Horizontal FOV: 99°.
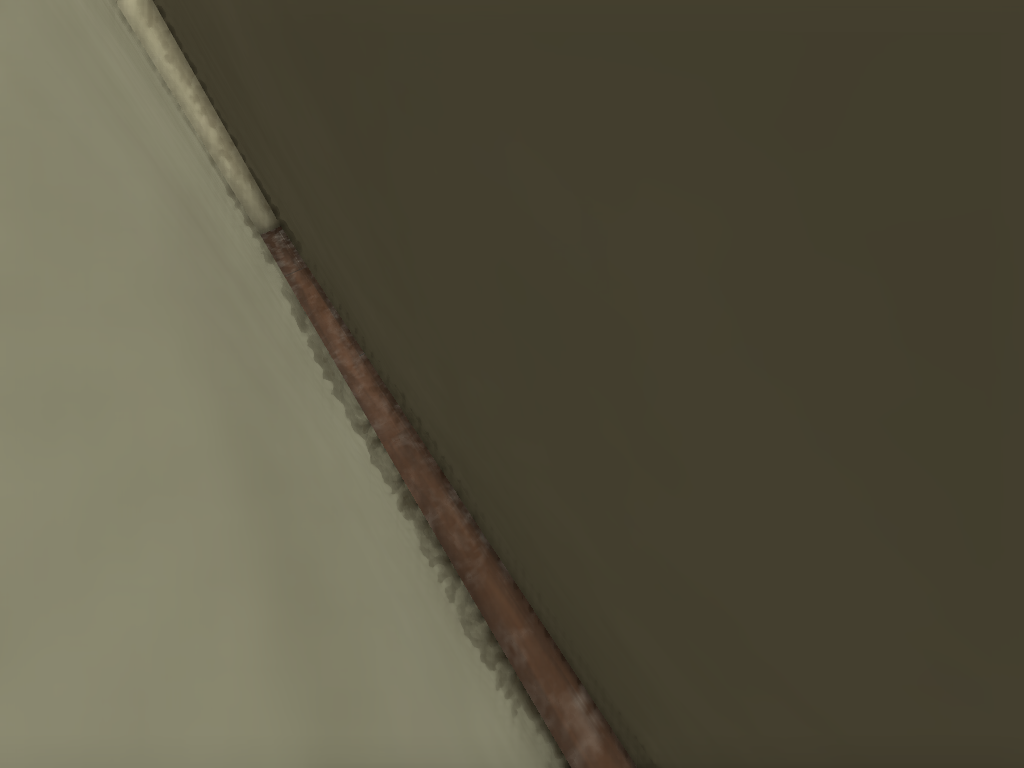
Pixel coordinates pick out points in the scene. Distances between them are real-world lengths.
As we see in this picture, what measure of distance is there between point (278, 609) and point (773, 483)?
0.357ft

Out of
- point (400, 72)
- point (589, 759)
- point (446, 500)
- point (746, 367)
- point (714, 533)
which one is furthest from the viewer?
point (446, 500)

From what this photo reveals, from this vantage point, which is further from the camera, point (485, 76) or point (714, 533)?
point (714, 533)

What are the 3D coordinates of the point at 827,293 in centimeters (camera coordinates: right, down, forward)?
(5.2, -1.5, 7.3)

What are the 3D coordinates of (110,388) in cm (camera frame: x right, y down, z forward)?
(-5.6, 0.1, 6.2)

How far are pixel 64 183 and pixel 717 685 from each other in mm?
297

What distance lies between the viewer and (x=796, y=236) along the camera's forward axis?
7.2 centimetres

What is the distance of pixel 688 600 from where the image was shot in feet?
0.627

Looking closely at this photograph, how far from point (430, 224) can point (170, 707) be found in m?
0.217

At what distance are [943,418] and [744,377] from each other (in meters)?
0.034

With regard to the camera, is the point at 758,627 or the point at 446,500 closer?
the point at 758,627

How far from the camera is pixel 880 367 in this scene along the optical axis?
72mm

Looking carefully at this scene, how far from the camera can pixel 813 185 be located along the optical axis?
2.61 inches

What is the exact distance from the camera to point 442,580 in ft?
1.471

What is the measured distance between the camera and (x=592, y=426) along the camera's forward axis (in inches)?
7.19

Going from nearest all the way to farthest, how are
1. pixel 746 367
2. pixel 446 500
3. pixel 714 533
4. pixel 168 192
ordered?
pixel 746 367, pixel 714 533, pixel 168 192, pixel 446 500

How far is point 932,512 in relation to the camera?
0.077 m

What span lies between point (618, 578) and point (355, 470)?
0.177 meters

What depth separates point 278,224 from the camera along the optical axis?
206.4 centimetres

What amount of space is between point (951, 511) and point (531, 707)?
79.1 cm

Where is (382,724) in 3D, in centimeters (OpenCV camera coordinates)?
(-2.5, 6.6, 8.5)

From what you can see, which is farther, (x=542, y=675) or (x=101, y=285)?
(x=542, y=675)

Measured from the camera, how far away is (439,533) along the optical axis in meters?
1.109
